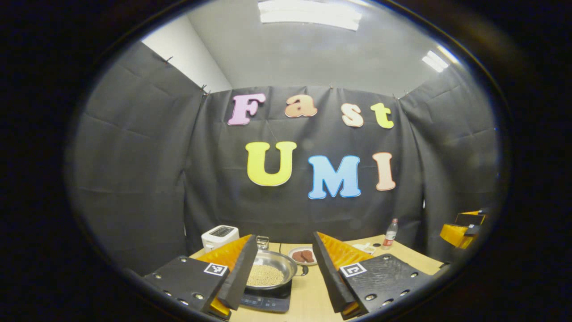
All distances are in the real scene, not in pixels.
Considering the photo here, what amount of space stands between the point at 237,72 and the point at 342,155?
2496mm

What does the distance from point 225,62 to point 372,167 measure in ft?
9.092

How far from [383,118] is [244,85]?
257.4cm

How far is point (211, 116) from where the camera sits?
1062 millimetres

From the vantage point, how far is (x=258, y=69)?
1969mm

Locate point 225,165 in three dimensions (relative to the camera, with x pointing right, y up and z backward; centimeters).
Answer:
(-44.1, -0.8, -97.6)

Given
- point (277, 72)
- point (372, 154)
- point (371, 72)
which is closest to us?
point (372, 154)

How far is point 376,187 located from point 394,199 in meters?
0.216

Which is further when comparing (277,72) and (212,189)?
(277,72)

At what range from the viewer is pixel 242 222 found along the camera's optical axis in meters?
0.916

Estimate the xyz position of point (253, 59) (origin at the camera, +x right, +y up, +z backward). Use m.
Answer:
(-0.542, 1.978, -1.696)

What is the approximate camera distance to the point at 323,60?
5.389 ft

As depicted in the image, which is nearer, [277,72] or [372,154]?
[372,154]

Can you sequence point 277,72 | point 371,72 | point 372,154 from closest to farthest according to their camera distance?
point 372,154 → point 371,72 → point 277,72

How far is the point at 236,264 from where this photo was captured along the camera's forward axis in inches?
3.08

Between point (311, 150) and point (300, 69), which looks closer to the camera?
point (311, 150)

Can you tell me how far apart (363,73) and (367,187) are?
7.206ft

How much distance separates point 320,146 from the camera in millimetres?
960

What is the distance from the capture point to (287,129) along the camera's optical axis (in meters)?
0.999

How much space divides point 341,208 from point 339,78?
2.399m

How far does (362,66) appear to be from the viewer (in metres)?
1.530

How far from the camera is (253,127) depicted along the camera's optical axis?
1017mm

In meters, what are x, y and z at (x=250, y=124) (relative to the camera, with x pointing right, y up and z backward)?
(-0.274, 0.351, -1.025)
